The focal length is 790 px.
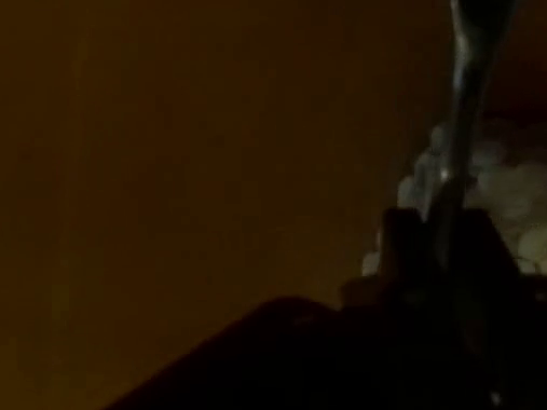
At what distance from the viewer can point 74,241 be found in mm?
279

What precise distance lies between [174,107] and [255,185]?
0.143 feet

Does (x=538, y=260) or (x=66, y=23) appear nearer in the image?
(x=66, y=23)

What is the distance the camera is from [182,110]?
0.25 m

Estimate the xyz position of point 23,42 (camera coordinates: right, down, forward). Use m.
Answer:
(-0.070, -0.046, 0.222)

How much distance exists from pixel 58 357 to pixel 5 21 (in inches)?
6.07

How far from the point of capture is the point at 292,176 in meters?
0.27

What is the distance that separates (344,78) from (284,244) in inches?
2.96

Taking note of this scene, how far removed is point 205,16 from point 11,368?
17.6 cm

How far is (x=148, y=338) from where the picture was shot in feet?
1.06

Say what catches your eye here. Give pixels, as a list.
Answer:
- spoon (479,10)

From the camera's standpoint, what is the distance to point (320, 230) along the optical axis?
292mm

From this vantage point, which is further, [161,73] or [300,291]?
[300,291]

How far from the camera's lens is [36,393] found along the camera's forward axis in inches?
13.27

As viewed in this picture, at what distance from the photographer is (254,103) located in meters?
0.25

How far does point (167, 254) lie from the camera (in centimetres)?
29.0

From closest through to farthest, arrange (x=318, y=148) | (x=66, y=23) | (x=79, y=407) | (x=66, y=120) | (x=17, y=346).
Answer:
(x=66, y=23), (x=66, y=120), (x=318, y=148), (x=17, y=346), (x=79, y=407)

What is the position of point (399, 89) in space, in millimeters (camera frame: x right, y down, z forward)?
(41, -38, 252)
